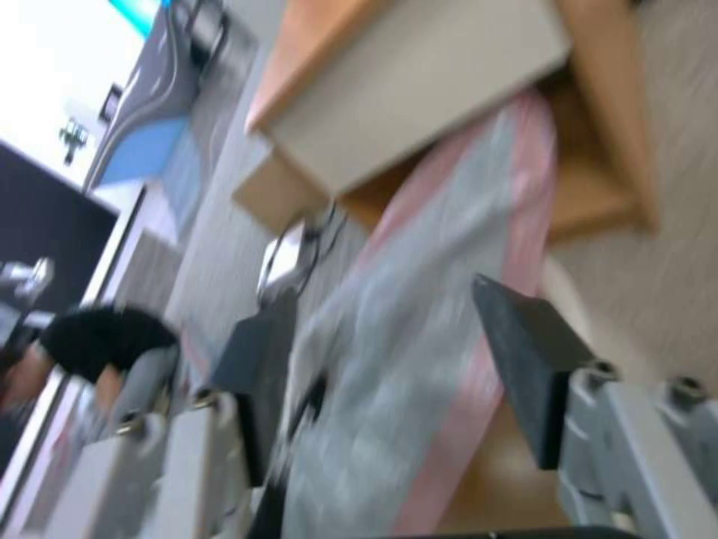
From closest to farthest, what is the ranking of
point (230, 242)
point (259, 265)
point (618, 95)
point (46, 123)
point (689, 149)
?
point (618, 95)
point (689, 149)
point (259, 265)
point (230, 242)
point (46, 123)

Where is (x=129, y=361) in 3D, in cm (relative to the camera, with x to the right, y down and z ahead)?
(-102.7, 30.3, 160.6)

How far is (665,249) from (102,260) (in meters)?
5.63

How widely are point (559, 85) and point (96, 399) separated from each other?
1.87 meters

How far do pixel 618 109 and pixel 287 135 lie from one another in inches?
16.13

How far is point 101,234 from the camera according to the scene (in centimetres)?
469.5

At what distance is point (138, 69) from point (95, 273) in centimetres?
202.6

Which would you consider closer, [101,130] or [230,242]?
[230,242]

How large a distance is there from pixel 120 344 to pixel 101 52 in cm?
434.6

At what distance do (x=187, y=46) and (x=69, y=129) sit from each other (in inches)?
65.09

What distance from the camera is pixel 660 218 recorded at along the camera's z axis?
20.14 inches

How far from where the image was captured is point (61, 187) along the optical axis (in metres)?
4.43

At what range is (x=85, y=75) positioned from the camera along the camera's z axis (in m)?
4.47

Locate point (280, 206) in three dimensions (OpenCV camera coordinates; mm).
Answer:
(-279, -168, 1280)

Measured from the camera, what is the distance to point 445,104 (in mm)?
443

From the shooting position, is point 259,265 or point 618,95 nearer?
point 618,95

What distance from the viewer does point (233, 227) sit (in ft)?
6.19

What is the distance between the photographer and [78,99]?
4.46 m

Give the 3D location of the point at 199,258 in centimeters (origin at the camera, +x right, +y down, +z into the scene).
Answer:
(-97.3, -5.5, 219.6)

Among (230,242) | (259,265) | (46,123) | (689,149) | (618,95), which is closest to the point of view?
(618,95)

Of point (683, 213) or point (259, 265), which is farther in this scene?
point (259, 265)

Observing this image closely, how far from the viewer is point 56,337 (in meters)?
1.46

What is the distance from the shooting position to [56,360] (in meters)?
1.46
